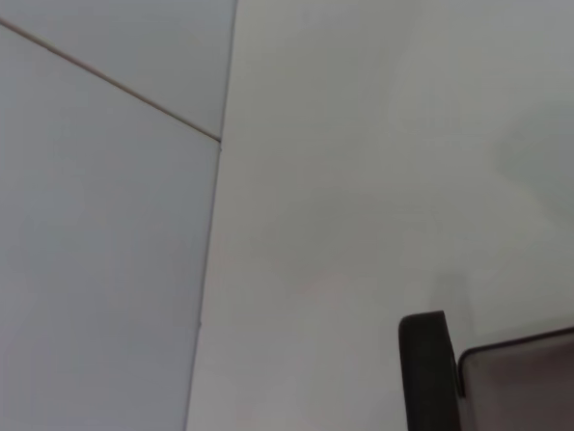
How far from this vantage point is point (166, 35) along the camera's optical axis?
408mm

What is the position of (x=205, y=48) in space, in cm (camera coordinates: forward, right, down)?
(43.6, -6.0, -12.3)

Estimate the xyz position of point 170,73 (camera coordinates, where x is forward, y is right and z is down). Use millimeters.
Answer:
(406, -80, -98)

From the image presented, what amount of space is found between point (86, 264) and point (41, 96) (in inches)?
3.89

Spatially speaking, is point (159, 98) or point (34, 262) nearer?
point (34, 262)

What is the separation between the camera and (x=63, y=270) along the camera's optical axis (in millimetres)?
329

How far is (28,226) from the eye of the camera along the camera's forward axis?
0.320 m

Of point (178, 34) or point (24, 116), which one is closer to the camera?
point (24, 116)

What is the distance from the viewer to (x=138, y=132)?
0.383 meters

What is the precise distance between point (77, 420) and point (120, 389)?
29mm

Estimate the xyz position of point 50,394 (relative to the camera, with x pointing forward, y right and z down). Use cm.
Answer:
(31.1, -12.4, 9.4)

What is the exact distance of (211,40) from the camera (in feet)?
1.449

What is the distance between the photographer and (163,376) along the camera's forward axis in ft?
1.191

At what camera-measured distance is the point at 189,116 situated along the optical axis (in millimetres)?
414

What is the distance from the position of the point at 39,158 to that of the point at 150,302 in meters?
0.107

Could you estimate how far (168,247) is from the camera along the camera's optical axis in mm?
383

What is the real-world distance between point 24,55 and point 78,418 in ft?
0.663

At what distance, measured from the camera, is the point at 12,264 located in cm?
30.8

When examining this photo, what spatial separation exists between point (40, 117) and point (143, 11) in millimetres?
108

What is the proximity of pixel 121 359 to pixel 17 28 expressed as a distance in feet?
0.636
